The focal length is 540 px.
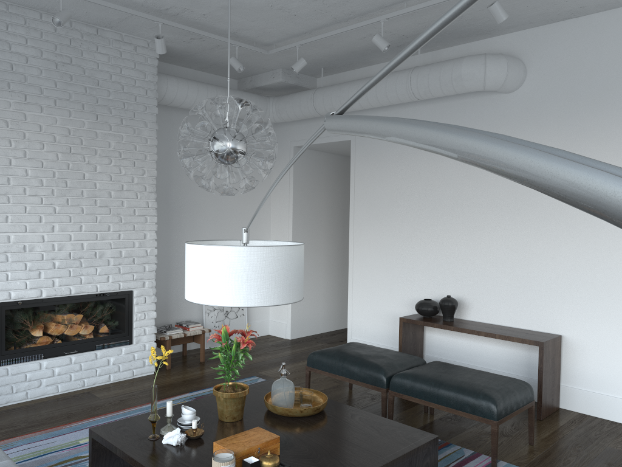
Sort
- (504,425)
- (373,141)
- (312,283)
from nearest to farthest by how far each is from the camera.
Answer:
(504,425) → (373,141) → (312,283)

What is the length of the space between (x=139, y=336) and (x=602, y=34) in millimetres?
4795

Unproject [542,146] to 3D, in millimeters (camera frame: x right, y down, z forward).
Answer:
(142, -53, 330)

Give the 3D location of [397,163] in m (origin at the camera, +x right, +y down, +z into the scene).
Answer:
(0.91, -0.73, 5.66)

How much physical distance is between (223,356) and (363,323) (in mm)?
3169

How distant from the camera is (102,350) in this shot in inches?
193

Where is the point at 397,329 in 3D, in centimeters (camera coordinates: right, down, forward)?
(91, 101, 568)

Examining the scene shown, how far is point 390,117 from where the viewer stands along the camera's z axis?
53 centimetres

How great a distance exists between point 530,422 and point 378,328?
227 centimetres

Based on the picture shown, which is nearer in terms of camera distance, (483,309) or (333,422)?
(333,422)

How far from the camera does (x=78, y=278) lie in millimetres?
4715

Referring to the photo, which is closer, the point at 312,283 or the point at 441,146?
the point at 441,146

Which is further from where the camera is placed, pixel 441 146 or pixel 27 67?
pixel 27 67

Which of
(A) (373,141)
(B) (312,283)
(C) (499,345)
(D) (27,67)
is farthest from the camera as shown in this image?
(B) (312,283)

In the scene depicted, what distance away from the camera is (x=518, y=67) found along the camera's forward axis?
15.1ft

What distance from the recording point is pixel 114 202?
4.93 metres

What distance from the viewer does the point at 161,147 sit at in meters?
5.91

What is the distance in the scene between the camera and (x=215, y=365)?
5629mm

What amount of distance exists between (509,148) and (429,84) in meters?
4.84

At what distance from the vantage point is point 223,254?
176 centimetres

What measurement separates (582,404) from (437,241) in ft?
6.17

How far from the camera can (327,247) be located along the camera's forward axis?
23.9 ft

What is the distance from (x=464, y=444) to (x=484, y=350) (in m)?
1.42
